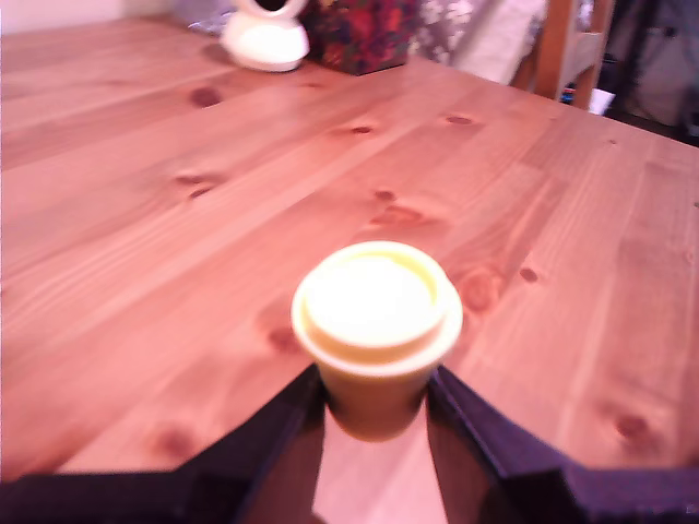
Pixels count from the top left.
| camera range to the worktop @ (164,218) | 10.9 in |
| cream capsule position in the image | (377,322) |
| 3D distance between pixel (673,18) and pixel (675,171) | 91.2 in |
